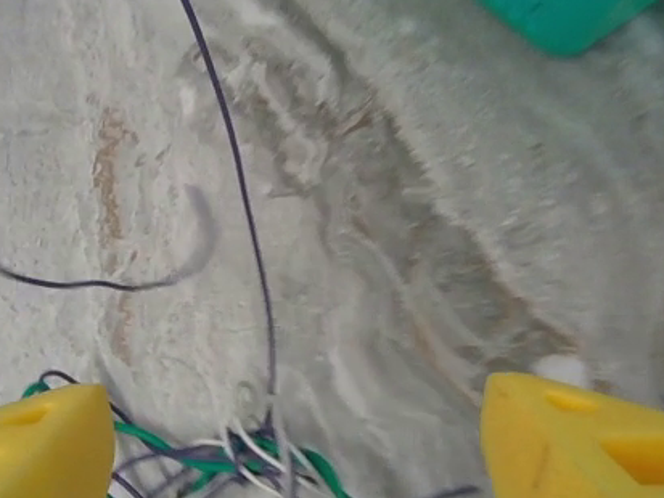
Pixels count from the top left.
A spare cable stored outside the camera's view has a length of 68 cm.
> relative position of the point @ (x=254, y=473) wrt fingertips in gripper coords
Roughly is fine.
Left: 12 millimetres, then down: 116 millimetres, then forward: 83 millimetres
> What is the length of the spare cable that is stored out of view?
The spare cable has a length of 68 cm.
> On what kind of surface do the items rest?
A grey, marbled surface with brownish streaks.
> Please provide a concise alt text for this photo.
Two yellow gripper fingers are positioned above a grey, marbled surface with thin strands of cord and a green object at the upper edge.
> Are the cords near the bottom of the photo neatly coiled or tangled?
The cords near the bottom of the photo are tangled together.
